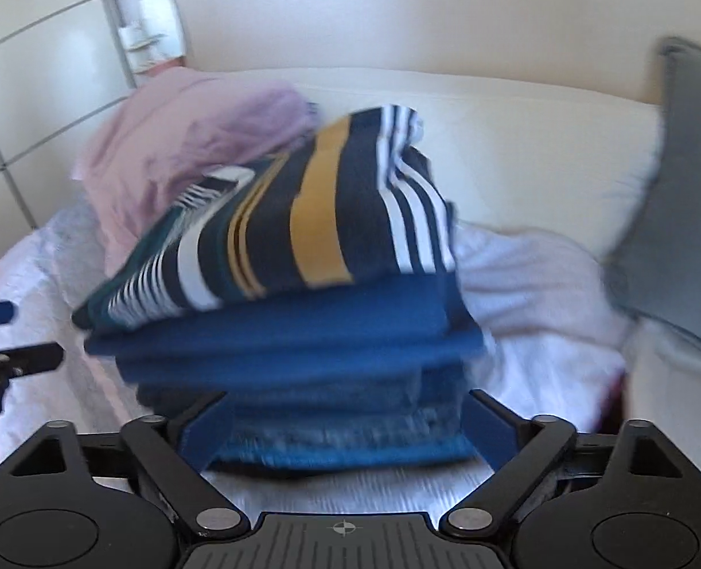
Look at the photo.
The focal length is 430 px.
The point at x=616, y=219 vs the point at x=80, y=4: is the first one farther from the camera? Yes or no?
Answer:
no
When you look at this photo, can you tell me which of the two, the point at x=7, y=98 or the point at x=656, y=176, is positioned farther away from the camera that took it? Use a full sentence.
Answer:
For the point at x=7, y=98 versus the point at x=656, y=176, the deeper object is the point at x=7, y=98.
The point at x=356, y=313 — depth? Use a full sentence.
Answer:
The image puts the point at x=356, y=313 at a depth of 304 millimeters.
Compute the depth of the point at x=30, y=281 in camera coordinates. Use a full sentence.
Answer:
The distance between the lens and the point at x=30, y=281 is 897 millimeters.
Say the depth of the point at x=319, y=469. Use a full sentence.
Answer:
The camera is separated from the point at x=319, y=469 by 419 millimeters.
